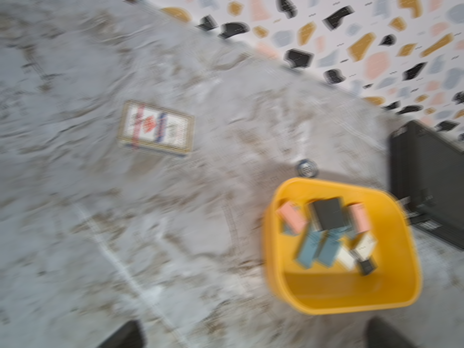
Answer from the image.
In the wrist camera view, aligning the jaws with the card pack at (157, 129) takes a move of 5.2 inches left and 1.3 inches up.
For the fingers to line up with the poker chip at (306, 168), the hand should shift 3.7 inches right.
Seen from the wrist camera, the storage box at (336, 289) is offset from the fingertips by 5.0 inches right.
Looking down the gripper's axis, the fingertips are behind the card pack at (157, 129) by 9.9 inches.
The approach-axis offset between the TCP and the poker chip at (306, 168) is 12.8 inches.
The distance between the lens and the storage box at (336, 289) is 13.8 inches.
